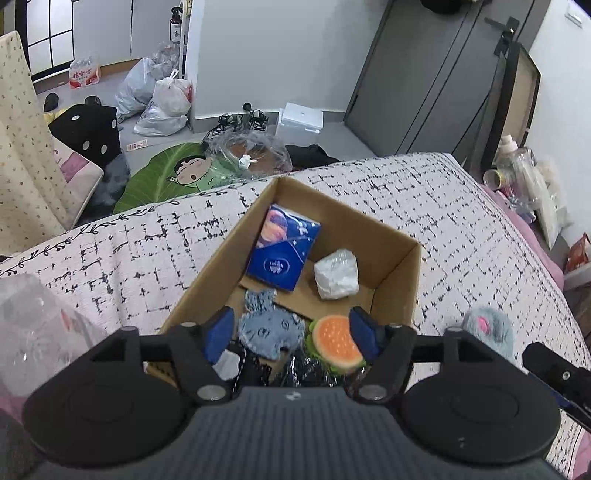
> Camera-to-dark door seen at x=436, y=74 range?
approximately 0.952m
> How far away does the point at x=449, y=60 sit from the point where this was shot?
approximately 0.861m
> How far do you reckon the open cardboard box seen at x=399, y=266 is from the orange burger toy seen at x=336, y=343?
approximately 0.102m
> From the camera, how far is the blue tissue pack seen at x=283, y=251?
approximately 0.262m
